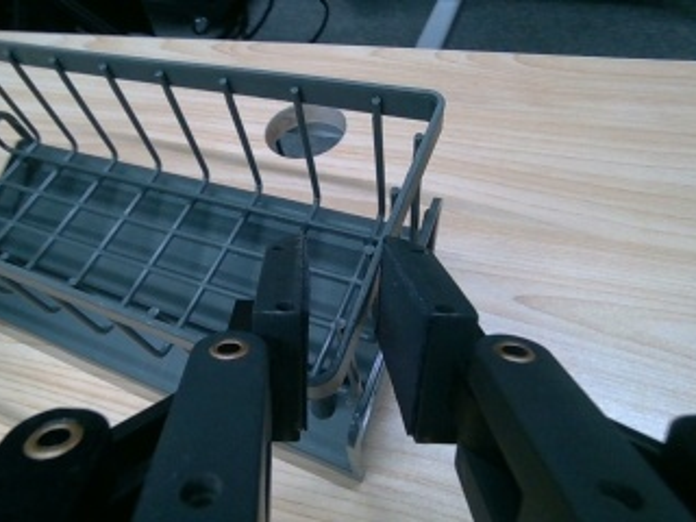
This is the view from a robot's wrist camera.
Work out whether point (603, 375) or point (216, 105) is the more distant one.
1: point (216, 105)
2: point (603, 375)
1
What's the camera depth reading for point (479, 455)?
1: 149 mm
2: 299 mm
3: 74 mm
3
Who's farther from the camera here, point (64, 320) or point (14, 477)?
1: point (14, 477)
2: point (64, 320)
2
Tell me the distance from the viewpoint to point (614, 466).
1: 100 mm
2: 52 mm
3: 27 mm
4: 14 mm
2
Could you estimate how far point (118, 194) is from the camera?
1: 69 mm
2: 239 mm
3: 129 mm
2
